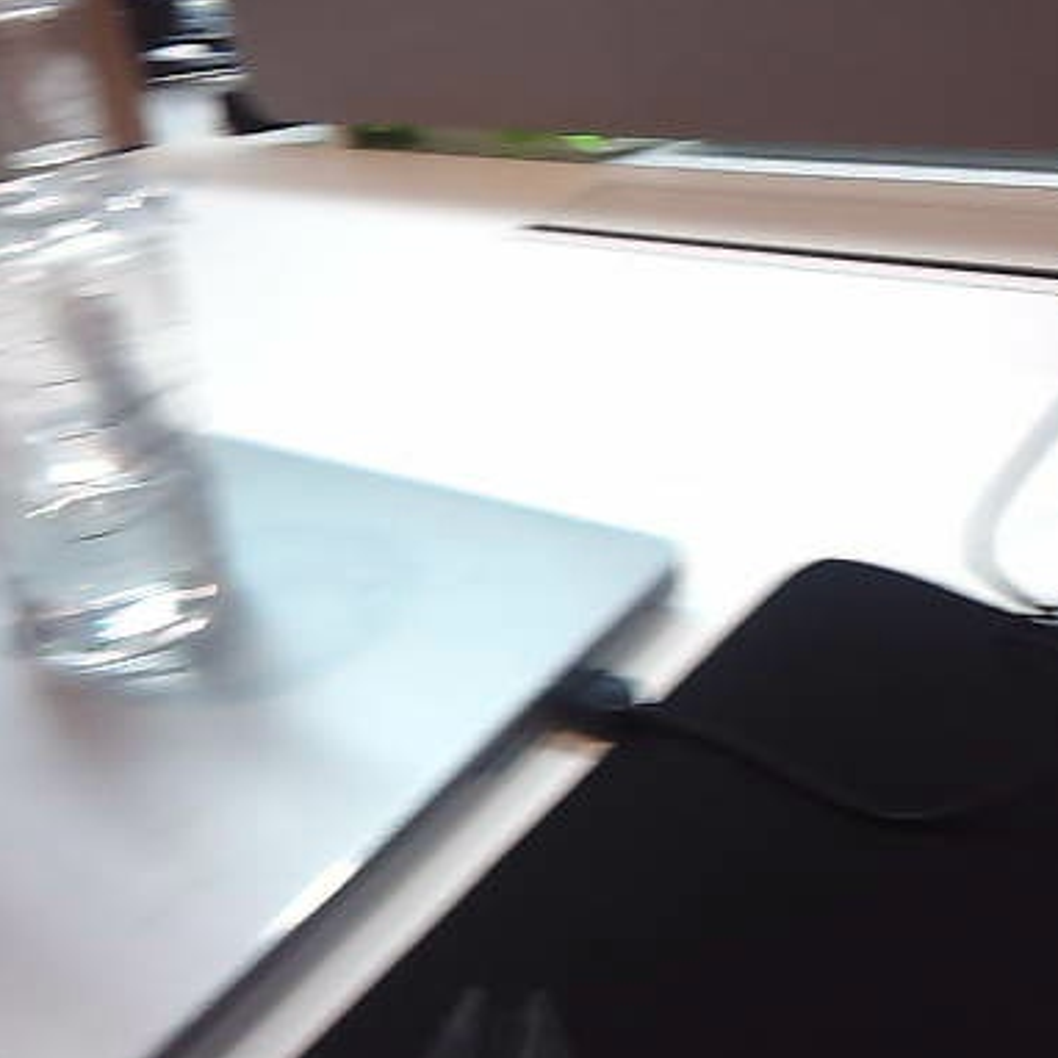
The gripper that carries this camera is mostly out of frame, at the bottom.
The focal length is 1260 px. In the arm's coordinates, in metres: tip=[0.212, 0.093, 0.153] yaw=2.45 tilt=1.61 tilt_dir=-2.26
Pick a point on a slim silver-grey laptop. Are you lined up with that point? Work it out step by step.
Slim silver-grey laptop: pixel (42, 865)
Going straight down, the gripper lands: below the picture
Offset right in the picture ≈ -0.147 m
Offset up in the picture ≈ 0.159 m
Picture right, in the arm's axes = (cos(yaw), sin(yaw)) = (cos(2.45), sin(2.45)) = (-0.770, 0.638)
Picture up, in the arm's axes = (-sin(yaw), cos(yaw)) = (-0.638, -0.770)
Move = offset right · picture right + offset up · picture up = -0.147 · (-0.770, 0.638) + 0.159 · (-0.638, -0.770) = (0.012, -0.216) m
Target = tip + move = (0.212, 0.093) + (0.012, -0.216) = (0.224, -0.123) m
Length of the move = √(0.012² + (-0.216)²) = 0.216 m
Lined up (within 0.02 m)? 0.216 ≥ 0.02, so no
